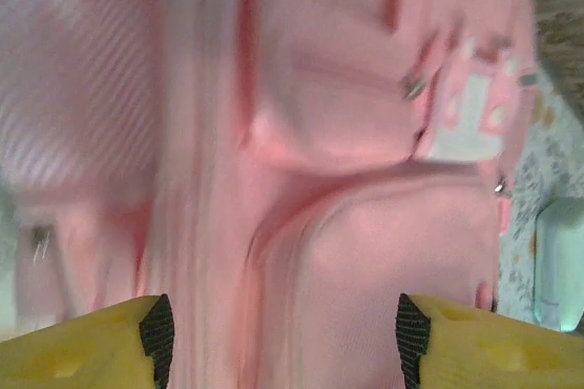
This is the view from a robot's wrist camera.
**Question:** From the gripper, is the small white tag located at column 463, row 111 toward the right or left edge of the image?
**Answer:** right

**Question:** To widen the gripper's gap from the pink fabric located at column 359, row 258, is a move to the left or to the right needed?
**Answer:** left

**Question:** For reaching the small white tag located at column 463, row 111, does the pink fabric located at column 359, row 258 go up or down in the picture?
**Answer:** up

